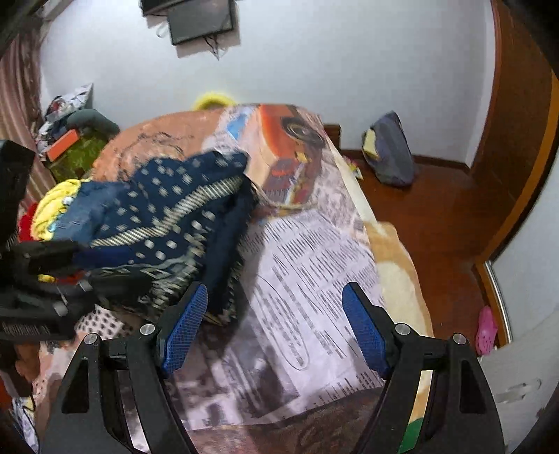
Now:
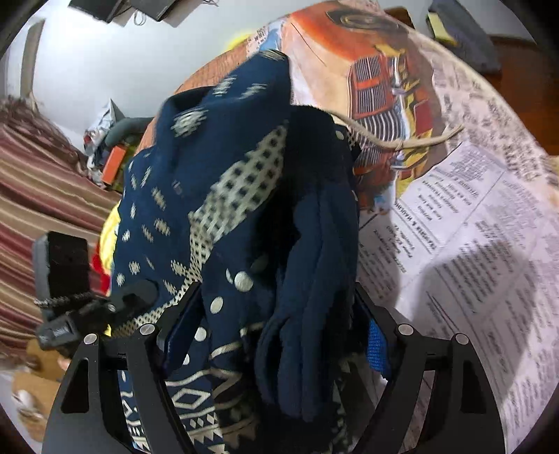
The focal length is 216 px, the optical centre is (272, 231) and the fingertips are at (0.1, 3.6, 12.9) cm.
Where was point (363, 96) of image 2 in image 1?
[273, 179]
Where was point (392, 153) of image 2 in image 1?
[274, 208]
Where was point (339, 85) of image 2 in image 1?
[263, 168]
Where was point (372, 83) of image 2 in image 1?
[282, 173]
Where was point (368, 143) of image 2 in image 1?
[263, 201]
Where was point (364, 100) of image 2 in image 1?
[272, 181]
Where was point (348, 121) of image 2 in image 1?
[259, 189]
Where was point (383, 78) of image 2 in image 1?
[289, 172]
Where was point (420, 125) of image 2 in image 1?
[295, 199]
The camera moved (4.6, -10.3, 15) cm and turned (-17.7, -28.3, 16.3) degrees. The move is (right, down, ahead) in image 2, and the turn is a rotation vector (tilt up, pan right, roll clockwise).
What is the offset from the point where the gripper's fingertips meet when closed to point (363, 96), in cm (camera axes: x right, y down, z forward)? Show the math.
Same point in image 1: (273, 179)
Lens distortion: too large to triangulate
Depth by eye: about 19.3 cm
Right of the camera: about 10.2 cm
Down from the camera: about -15.2 cm
From the fingertips = (right, down, depth) - fingertips = (10.2, -15.2, 19.3) - (0.1, 3.6, 12.9) = (10.1, -18.8, 6.4) cm
Would closing now pinch that exact spot? no
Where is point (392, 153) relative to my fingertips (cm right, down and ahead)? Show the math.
Same point in image 1: (274, 208)
Lens distortion: too large to triangulate
Depth by eye: about 14.3 cm
Right of the camera: about 9.5 cm
Down from the camera: about -6.2 cm
From the fingertips = (right, down, depth) - fingertips = (9.5, -6.2, 14.3) - (0.1, 3.6, 12.9) = (9.4, -9.8, 1.4) cm
Would closing now pinch that exact spot? no
